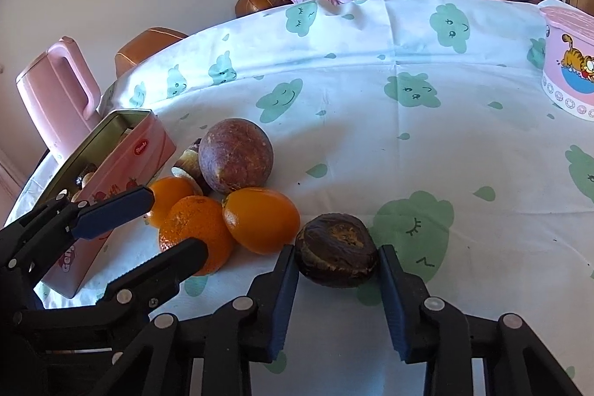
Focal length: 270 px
Operator: Is pulling the smaller orange at 168,190 to the left in the photo a way to move it away from the dark wrinkled fruit at 335,249?
Robot: yes
Operator: Someone faces the lens and wants the smaller orange at 168,190. Starting from the dark wrinkled fruit at 335,249, which way should they reach, their right or left?
Robot: right
